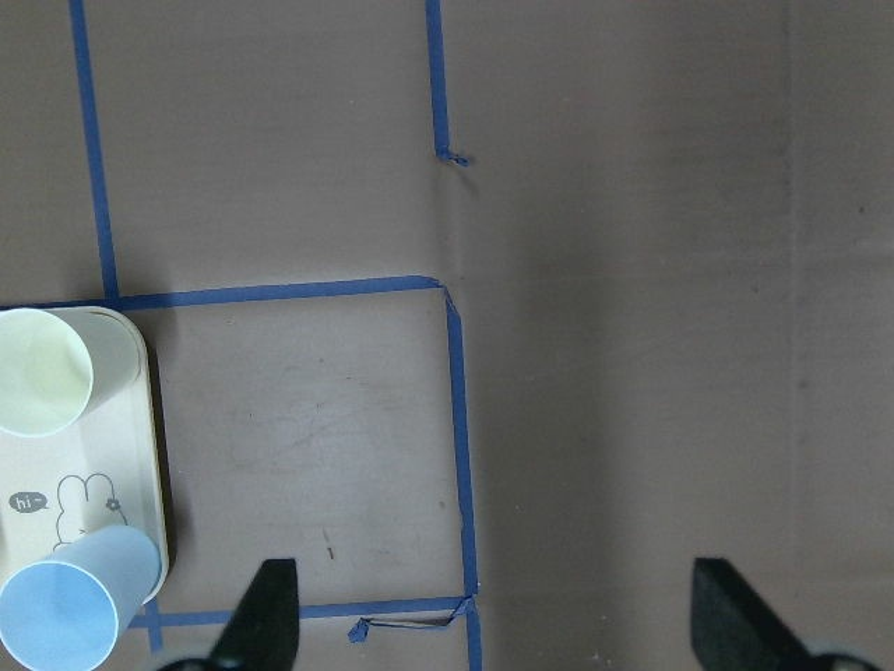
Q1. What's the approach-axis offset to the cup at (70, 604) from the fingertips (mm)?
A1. 272

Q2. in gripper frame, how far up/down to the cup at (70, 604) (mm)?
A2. down 161

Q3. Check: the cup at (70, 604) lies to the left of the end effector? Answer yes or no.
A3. yes

